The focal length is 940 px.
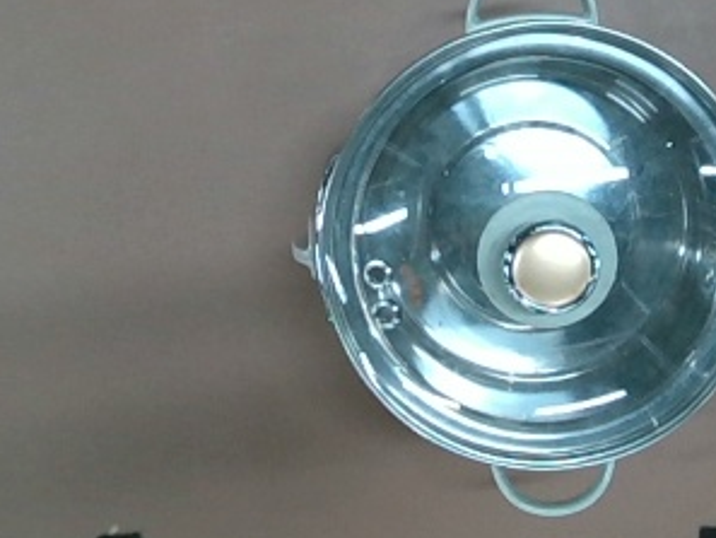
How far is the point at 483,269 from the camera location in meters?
0.457

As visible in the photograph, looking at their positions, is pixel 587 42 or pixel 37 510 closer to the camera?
pixel 587 42

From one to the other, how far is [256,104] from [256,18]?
0.057 meters

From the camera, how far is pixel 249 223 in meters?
0.643

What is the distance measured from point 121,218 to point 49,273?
2.49 inches

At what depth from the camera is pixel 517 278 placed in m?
0.437

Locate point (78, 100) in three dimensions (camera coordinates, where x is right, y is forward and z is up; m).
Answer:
(-0.184, 0.643, 0.113)

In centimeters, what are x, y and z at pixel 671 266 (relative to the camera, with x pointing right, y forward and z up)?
(19.4, 56.0, 0.1)

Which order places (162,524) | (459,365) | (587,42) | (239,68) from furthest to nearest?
1. (162,524)
2. (239,68)
3. (459,365)
4. (587,42)

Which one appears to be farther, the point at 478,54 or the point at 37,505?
the point at 37,505

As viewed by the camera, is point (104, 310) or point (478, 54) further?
point (104, 310)

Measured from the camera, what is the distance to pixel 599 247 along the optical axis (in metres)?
0.438

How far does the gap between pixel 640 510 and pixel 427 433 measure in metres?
0.224

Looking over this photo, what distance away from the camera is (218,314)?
0.656m

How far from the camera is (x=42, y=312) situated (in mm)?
671

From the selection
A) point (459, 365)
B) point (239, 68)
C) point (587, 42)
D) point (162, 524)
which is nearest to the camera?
point (587, 42)

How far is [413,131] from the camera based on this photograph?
0.543 m

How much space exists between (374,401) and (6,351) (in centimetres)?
25.4

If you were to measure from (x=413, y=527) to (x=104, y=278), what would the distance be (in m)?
0.272

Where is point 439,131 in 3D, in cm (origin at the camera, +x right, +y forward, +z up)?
(5.1, 56.8, 8.5)

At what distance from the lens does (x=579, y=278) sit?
432 millimetres

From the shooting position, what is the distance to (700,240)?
52.8 centimetres

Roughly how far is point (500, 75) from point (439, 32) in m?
0.092
